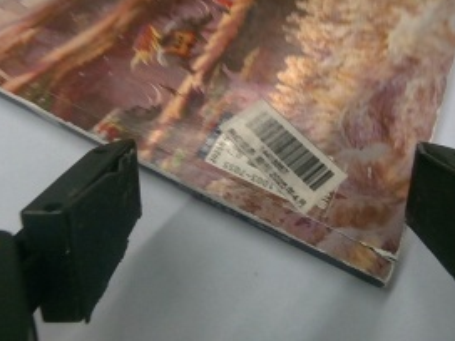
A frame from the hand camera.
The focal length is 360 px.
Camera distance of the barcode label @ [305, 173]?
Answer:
0.113 meters
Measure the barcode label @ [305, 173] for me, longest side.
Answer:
0.038 meters
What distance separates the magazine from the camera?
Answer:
0.139 meters
